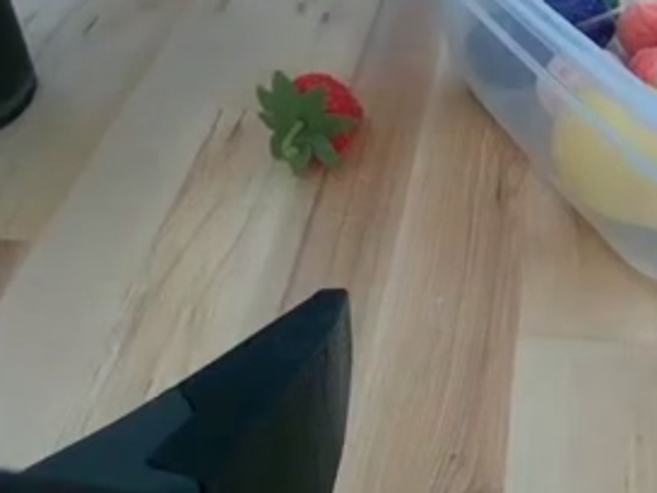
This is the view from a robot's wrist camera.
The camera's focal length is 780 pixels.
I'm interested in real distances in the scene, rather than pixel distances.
Going straight from the spot at (x=210, y=18) to the spot at (x=381, y=347) covers 215 mm.
The z-distance from the camera to the spot at (x=381, y=347) is 245 mm.
From the spot at (x=198, y=147) to the spot at (x=162, y=236) it is 48 mm.
Of the two, the spot at (x=393, y=275) and the spot at (x=198, y=147), the farther is the spot at (x=198, y=147).
